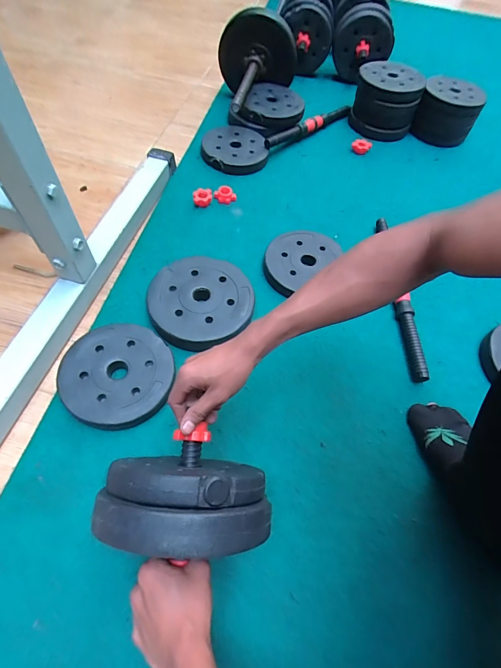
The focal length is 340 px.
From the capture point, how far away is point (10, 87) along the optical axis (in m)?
0.372

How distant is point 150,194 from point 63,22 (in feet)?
3.043

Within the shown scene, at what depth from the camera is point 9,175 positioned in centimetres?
43.2

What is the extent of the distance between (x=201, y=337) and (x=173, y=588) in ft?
1.122

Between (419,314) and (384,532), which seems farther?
(419,314)

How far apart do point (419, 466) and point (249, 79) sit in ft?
3.130

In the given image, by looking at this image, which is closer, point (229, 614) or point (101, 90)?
point (229, 614)

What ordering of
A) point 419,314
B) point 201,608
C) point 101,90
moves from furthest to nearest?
point 101,90, point 419,314, point 201,608

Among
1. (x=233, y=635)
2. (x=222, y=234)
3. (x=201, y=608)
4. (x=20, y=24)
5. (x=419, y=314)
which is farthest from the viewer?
(x=20, y=24)

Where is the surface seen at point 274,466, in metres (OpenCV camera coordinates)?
(0.036, 0.199, 0.520)

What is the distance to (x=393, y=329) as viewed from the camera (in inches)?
26.47

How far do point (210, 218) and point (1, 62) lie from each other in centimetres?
44.4

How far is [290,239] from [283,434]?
0.401m

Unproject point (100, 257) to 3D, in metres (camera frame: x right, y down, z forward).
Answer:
(-0.277, -0.142, 0.638)

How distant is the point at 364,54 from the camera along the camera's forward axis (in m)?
1.087

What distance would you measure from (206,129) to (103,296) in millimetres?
527

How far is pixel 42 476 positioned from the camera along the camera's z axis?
48.2 cm

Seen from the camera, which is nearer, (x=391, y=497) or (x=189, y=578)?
(x=189, y=578)

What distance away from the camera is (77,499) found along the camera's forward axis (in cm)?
47.3

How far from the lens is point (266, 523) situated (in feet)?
1.165

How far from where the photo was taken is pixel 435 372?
2.012 ft

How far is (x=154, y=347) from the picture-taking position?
0.565 metres

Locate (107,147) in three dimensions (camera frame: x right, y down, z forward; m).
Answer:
(-0.365, -0.477, 0.878)
